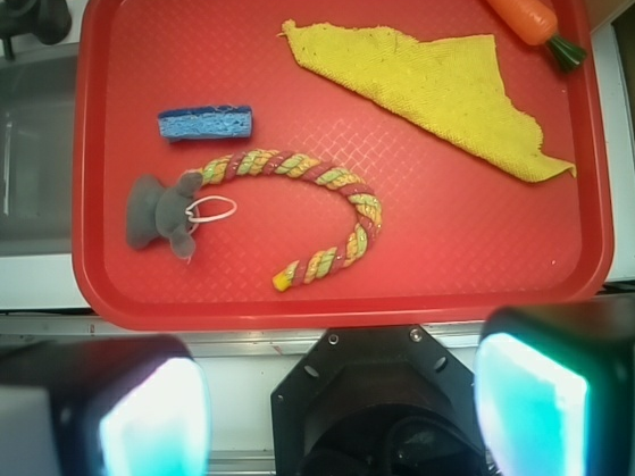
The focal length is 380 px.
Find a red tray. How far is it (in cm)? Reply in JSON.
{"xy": [183, 25], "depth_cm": 28.7}
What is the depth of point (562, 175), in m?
0.29
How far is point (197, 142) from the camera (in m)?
0.28
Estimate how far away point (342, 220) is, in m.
0.28
